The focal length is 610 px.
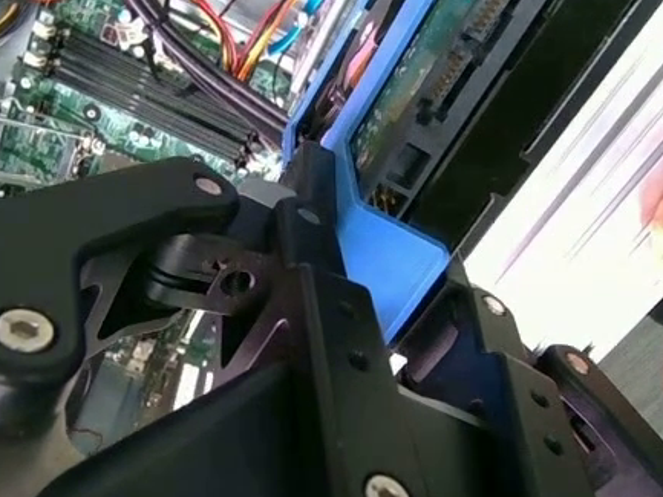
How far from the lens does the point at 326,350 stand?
8.0 centimetres

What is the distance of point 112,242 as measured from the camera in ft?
0.28

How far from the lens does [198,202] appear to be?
10.2 cm

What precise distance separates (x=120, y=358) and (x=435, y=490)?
0.43 meters

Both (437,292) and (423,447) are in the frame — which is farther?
(437,292)

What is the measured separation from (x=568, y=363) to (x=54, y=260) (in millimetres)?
93

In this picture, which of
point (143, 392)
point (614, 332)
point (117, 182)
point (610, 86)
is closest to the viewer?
point (117, 182)

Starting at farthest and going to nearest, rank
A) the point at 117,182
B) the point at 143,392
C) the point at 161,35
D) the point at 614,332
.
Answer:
1. the point at 614,332
2. the point at 143,392
3. the point at 161,35
4. the point at 117,182

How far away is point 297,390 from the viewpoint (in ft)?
0.26

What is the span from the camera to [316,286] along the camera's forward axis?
9.2cm

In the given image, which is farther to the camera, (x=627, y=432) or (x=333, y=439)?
(x=627, y=432)

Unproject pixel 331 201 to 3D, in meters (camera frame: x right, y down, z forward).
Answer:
(0.000, -0.010, 0.131)

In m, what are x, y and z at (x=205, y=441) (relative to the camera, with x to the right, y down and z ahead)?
(-0.014, 0.022, 0.068)

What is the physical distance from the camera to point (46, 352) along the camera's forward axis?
6.5 centimetres

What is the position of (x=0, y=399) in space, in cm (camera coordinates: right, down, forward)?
(-3.4, 1.6, 6.2)

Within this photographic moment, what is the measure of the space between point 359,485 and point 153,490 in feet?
0.07

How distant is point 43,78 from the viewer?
0.38 metres

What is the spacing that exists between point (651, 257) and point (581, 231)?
0.07 metres

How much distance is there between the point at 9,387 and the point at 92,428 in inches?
14.43

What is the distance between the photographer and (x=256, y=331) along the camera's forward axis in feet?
0.34

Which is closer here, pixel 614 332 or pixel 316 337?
pixel 316 337

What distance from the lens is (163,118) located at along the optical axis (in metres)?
0.40

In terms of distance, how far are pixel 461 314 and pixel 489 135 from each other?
0.04 metres
